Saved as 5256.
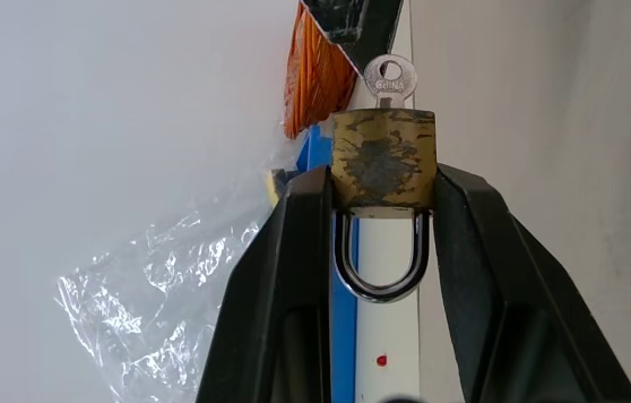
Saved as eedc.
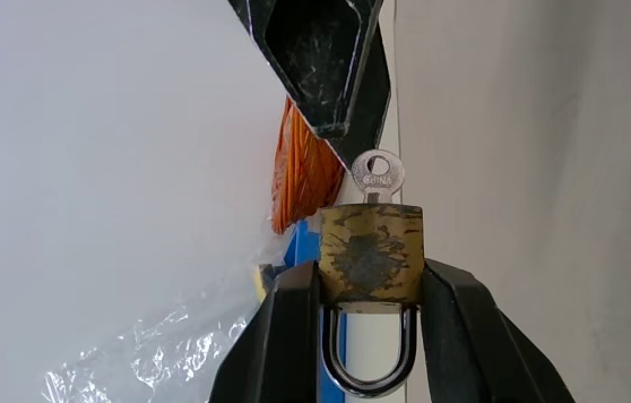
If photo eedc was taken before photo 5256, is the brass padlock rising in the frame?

yes

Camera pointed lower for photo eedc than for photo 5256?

no

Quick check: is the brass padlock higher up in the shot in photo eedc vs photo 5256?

no

